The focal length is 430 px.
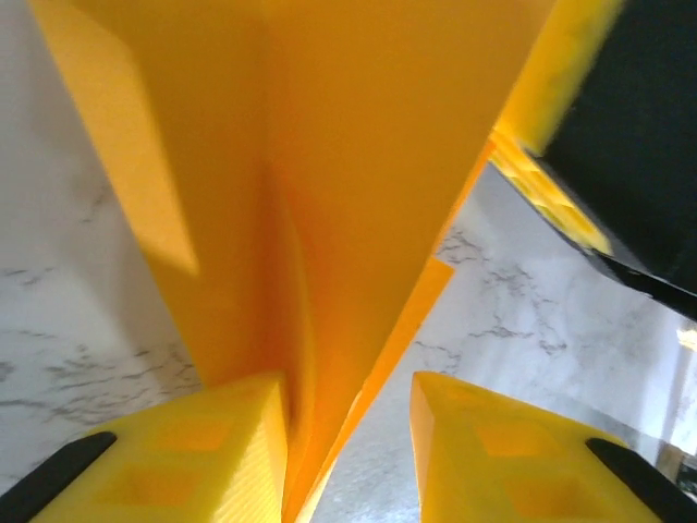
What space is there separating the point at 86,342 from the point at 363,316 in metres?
0.055

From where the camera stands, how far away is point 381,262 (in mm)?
95

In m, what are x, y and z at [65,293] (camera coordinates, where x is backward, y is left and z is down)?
(-0.073, 0.049, 0.006)

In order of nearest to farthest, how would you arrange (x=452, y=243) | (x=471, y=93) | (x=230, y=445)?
(x=230, y=445) → (x=471, y=93) → (x=452, y=243)

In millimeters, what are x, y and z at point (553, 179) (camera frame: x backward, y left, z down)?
(-80, -39, -15)

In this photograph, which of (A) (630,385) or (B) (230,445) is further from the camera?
(A) (630,385)

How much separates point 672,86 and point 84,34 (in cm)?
9.7

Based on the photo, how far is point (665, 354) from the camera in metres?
0.334

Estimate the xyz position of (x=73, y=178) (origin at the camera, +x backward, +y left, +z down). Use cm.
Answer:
(-7.0, 4.6, -1.4)

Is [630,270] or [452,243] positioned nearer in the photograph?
[630,270]

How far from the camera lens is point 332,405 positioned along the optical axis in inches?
4.04

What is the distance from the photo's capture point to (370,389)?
12.6cm

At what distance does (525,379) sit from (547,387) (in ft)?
0.082

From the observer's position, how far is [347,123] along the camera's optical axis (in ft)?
0.292

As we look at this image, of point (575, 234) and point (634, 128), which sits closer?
point (634, 128)

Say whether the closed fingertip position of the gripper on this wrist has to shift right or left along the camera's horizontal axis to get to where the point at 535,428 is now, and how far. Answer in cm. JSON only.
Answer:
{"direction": "right", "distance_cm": 2.9}

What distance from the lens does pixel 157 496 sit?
0.060 meters

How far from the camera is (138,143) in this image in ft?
0.247

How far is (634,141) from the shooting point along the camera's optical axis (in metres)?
0.075

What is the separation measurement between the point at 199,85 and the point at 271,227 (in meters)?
0.032

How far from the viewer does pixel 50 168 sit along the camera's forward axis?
6.8cm

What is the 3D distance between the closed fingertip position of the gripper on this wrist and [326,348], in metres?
0.012

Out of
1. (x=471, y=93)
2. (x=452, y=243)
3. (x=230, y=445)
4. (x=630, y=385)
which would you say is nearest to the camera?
(x=230, y=445)

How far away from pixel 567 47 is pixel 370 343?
70mm

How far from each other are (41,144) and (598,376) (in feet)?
0.916

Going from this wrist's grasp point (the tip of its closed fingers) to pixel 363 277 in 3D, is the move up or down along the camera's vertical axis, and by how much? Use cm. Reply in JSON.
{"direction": "up", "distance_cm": 2.6}

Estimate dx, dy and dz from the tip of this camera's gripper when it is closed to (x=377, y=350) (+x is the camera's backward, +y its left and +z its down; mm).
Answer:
(-3, -6, -9)
